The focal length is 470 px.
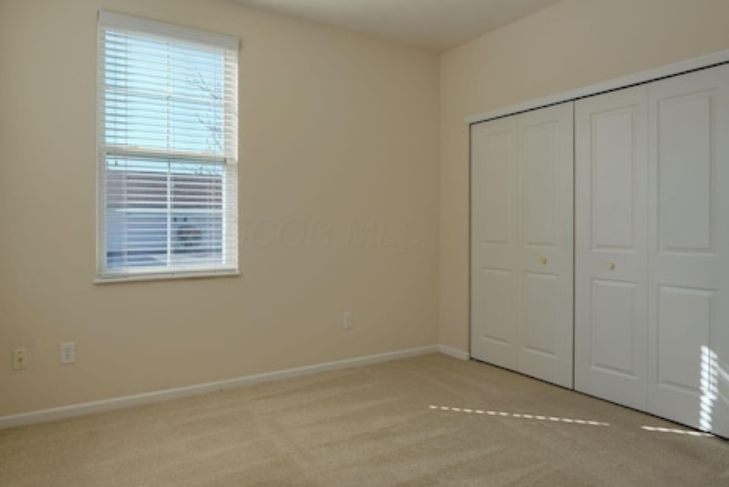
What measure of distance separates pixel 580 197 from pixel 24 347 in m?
3.78

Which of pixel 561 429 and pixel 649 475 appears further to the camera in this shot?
pixel 561 429

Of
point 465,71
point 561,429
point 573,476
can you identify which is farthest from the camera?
point 465,71

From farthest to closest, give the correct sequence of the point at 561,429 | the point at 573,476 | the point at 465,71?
the point at 465,71
the point at 561,429
the point at 573,476

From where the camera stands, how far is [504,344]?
4073 millimetres

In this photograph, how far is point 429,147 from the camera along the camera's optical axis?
4.49 meters

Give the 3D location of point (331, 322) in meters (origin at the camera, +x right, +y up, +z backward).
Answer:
(-0.29, -0.65, -3.92)

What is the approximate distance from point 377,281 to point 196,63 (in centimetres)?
228

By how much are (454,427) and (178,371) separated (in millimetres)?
1856

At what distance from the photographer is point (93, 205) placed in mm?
2827

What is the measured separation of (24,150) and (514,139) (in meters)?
3.48

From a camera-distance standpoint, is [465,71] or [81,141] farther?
[465,71]

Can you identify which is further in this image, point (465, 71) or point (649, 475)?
point (465, 71)

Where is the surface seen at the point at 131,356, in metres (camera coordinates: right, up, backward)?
(-1.55, -0.75, -3.01)

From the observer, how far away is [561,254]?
365 centimetres

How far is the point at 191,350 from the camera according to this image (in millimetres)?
3239

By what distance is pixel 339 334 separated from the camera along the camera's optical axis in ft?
13.0

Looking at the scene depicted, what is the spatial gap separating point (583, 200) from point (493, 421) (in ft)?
5.43

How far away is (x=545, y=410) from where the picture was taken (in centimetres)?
321

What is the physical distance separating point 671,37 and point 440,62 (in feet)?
6.45

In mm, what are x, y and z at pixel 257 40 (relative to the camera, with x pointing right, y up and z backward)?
(-815, 1533, -3459)

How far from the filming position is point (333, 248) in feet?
12.9

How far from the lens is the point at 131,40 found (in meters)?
2.95
